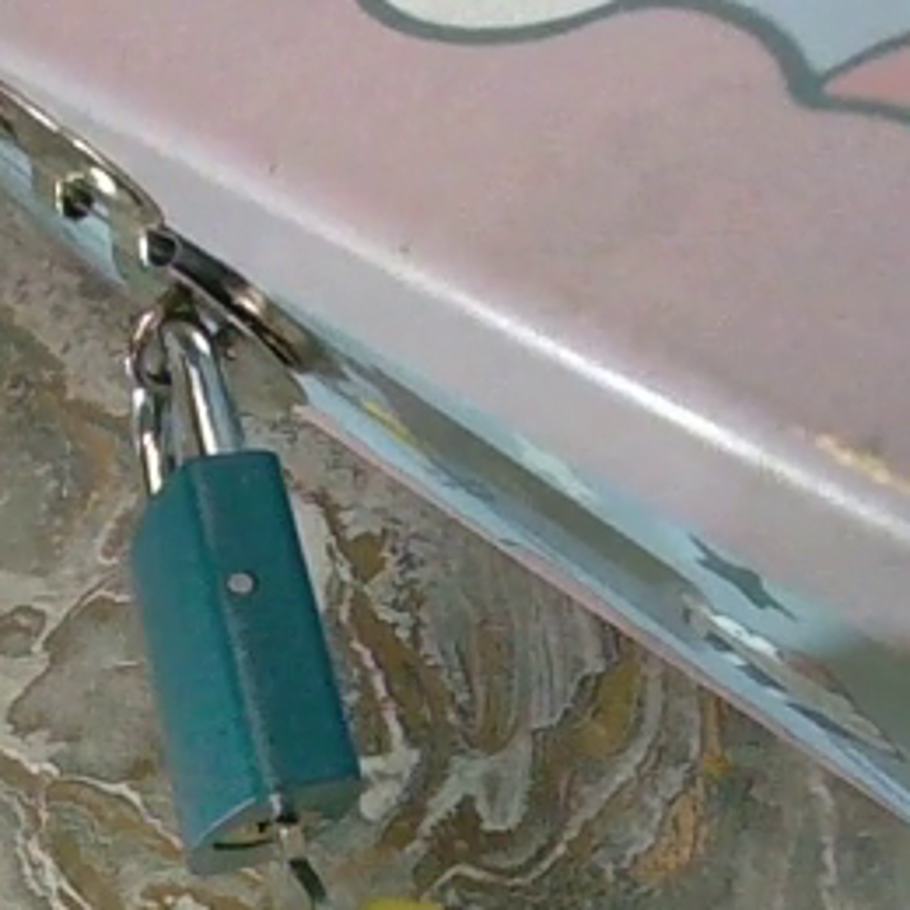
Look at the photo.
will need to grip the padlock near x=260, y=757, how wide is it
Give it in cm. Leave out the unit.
1.2
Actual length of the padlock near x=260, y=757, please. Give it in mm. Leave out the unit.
40
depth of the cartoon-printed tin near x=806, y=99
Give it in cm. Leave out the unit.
5.5
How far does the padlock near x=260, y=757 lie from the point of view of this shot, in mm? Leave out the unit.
86
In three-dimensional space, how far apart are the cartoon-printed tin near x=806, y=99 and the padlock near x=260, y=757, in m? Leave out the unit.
0.051
